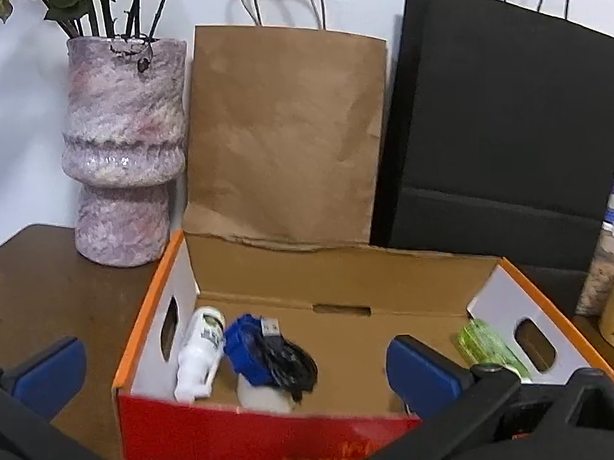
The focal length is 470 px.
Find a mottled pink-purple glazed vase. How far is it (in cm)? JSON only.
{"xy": [126, 150], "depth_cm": 44.4}
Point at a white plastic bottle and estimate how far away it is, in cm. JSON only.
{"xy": [201, 352], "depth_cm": 32.9}
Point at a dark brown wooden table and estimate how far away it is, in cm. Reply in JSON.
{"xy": [0, 301], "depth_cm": 40.4}
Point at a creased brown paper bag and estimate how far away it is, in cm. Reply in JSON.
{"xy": [284, 137], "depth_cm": 47.6}
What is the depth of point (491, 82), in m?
0.389
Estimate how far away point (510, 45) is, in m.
0.375
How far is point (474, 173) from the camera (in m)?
0.417
